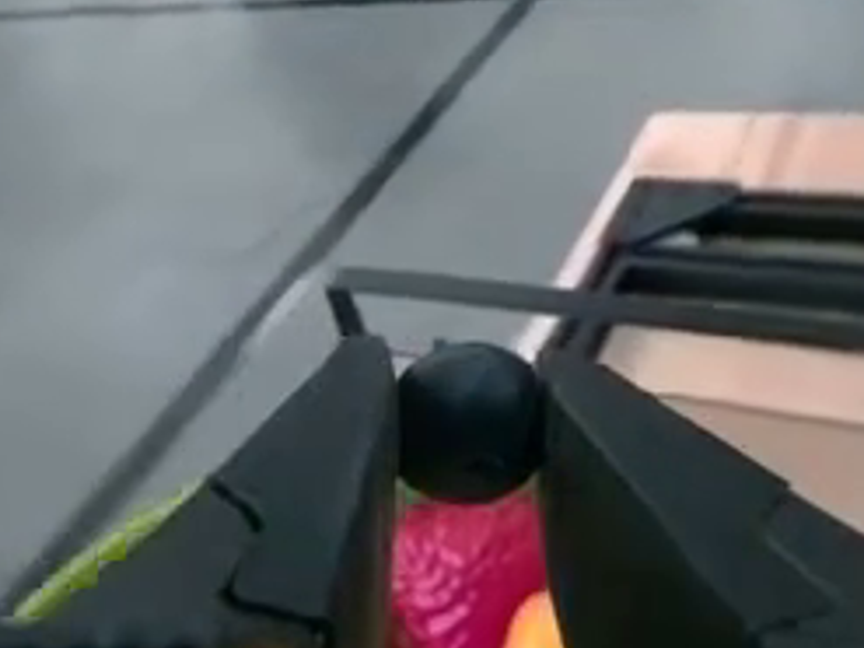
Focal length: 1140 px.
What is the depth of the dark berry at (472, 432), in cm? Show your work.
Physical size ≈ 1.4 cm
Opposite edges: (472, 341), (472, 502)
Size in the image = 502 − 341 = 161 px
Distance = focal length × physical size / size in the image = 1140 × 1.4 / 161 = 9.9 cm
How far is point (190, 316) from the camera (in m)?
2.295
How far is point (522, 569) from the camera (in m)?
0.203
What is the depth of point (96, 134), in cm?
316.3
